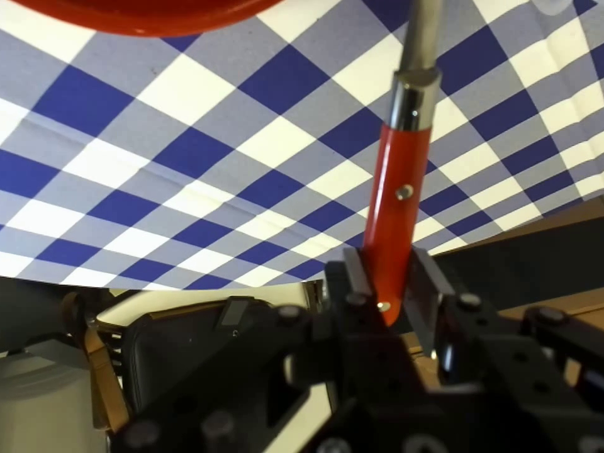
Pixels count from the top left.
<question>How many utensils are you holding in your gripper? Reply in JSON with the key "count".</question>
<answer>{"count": 1}</answer>
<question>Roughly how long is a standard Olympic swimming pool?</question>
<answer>An Olympic swimming pool is 50 metres long.</answer>
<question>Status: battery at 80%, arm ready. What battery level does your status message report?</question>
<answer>80%</answer>
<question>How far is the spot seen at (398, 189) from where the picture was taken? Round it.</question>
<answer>5 inches</answer>
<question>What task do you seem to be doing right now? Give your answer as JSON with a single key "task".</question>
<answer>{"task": "holding a utensil by its handle over a table"}</answer>
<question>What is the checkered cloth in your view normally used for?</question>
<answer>covering a table</answer>
